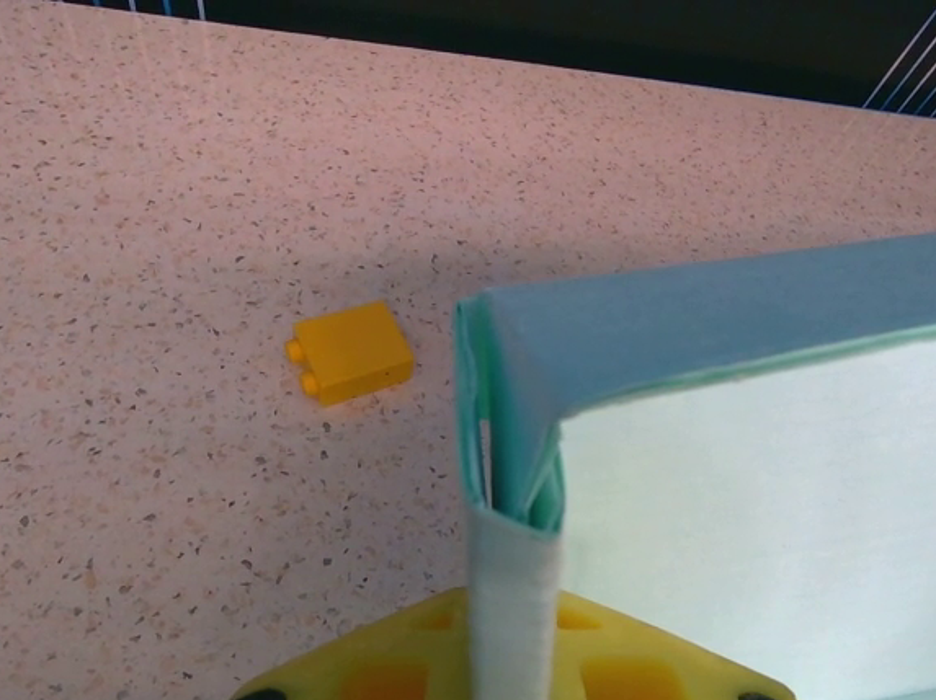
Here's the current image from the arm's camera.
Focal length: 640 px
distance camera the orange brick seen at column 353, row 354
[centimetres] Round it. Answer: The orange brick seen at column 353, row 354 sits about 24 centimetres away.
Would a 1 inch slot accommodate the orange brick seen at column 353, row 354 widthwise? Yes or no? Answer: No.
